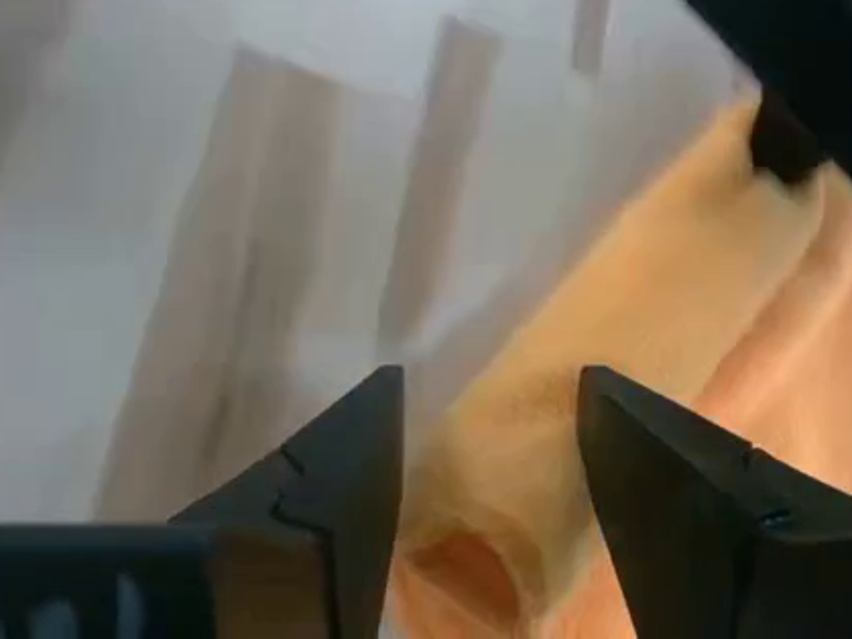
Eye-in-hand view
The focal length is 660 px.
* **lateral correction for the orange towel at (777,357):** Right
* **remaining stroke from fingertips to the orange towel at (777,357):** 6 cm
